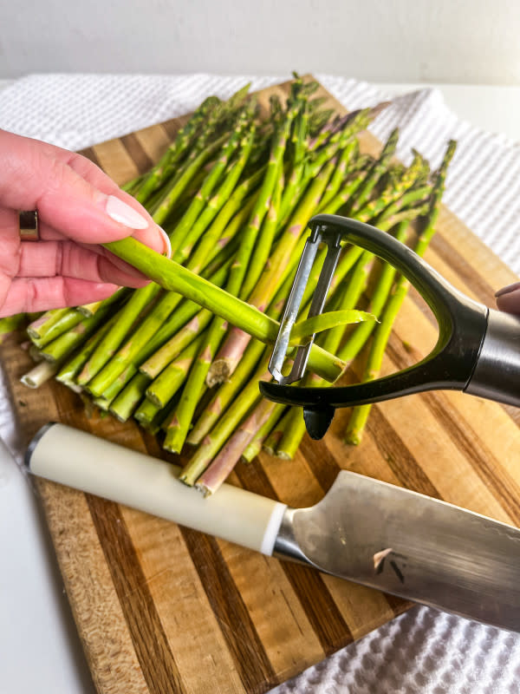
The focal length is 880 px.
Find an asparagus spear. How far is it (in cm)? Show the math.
Location: (397, 301)
Edges: (347, 441), (454, 142)
Apparent size = sqrt((454 - 347)**2 + (441 - 142)**2) = 318 px
Actual size ~ 16.1 cm
Depth = focal length * actual size / apparent size = 880 * 16.1 / 318 = 44.6 cm
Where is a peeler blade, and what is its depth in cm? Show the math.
Location: (296, 304)
Edges: (279, 383), (329, 236)
Apparent size = sqrt((329 - 279)**2 + (383 - 236)**2) = 155 px
Actual size ~ 5.9 cm
Depth = focal length * actual size / apparent size = 880 * 5.9 / 155 = 33.5 cm
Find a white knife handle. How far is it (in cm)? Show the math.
Location: (152, 487)
Edges: (30, 445), (277, 531)
Apparent size = sqrt((277 - 30)**2 + (531 - 445)**2) = 262 px
Actual size ~ 11.7 cm
Depth = focal length * actual size / apparent size = 880 * 11.7 / 262 = 39.3 cm
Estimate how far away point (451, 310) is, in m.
0.31
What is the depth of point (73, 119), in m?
0.58
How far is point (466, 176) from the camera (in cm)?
55.0
